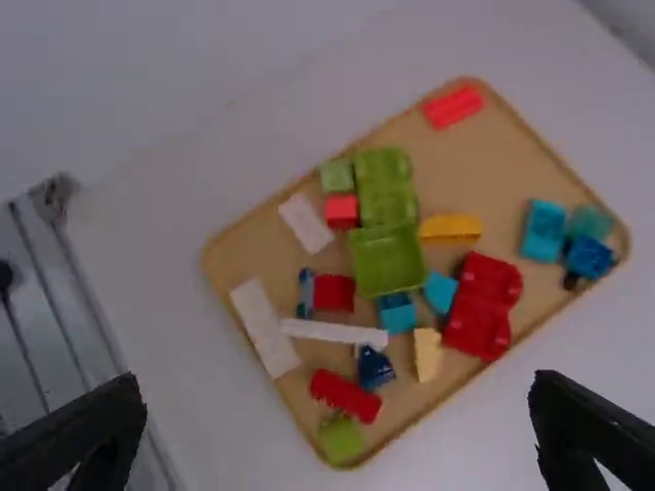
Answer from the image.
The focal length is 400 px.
Give the depth of the dark blue block near 376,369 relative to the camera. Approx. 35.8 centimeters
does the camera sit more than 90 centimeters from the red car near 481,308 Nope
How far into the scene is point 638,395, counting from the camera? Approx. 37.3 centimeters
How far is the red car near 481,308 to the red block near 347,395? Approx. 14.8 centimeters
